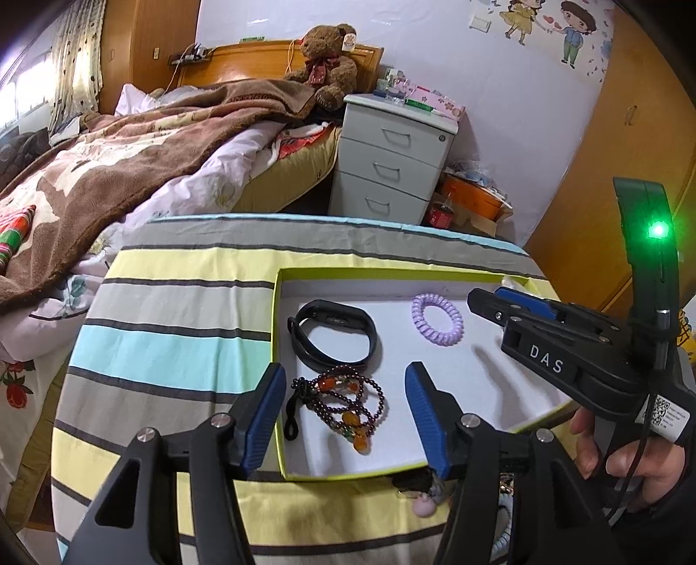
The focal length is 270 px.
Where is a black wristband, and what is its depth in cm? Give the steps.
Pixel: (325, 312)
Edge pixels: (291, 338), (376, 332)
Apparent size = √((376 - 291)² + (338 - 332)²) = 85 px
True size ≈ 6.4 cm
Depth = focal length × true size / apparent size = 270 × 6.4 / 85 = 20.3 cm
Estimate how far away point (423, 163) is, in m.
0.820
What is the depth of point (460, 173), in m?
1.079
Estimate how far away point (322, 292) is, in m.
0.225
